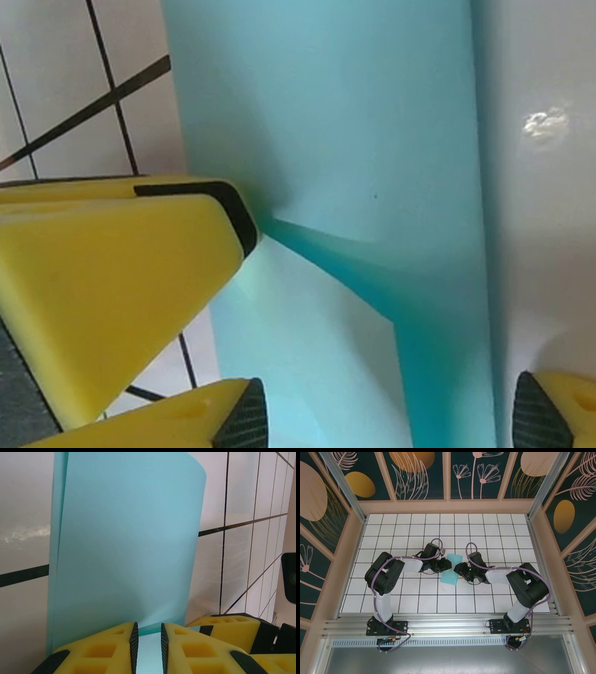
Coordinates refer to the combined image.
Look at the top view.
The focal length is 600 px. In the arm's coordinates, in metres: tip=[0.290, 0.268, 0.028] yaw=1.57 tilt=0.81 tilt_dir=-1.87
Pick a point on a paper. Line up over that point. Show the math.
Paper: at (318, 40)
Where the gripper would land: (453, 368)
Gap right in the image ≈ -0.030 m
Gap up in the image ≈ 0.055 m
Image right, in the arm's axes = (cos(yaw), sin(yaw)) = (cos(1.57), sin(1.57)) = (0.001, 1.000)
Image up, in the arm's axes = (-sin(yaw), cos(yaw)) = (-1.000, 0.001)
Move = gap right × image right + gap up × image up = -0.030 × (0.001, 1.000) + 0.055 × (-1.000, 0.001) = (-0.055, -0.030) m
Goal = tip + move = (0.290, 0.268) + (-0.055, -0.030) = (0.235, 0.238) m
Length of the move = √((-0.055)² + (-0.030)²) = 0.063 m
Already lined up (within 0.02 m)? 0.063 ≥ 0.02, so no
